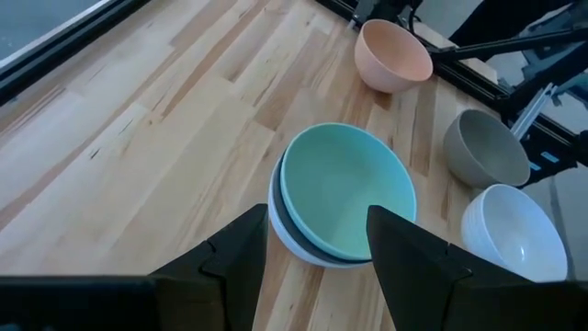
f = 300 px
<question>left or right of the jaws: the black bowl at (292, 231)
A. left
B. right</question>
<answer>A. left</answer>
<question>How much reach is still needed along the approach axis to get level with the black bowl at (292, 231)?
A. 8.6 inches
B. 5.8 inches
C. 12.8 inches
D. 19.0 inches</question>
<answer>B. 5.8 inches</answer>
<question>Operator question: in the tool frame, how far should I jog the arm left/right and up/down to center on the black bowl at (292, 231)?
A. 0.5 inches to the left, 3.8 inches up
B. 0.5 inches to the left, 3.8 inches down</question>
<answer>B. 0.5 inches to the left, 3.8 inches down</answer>
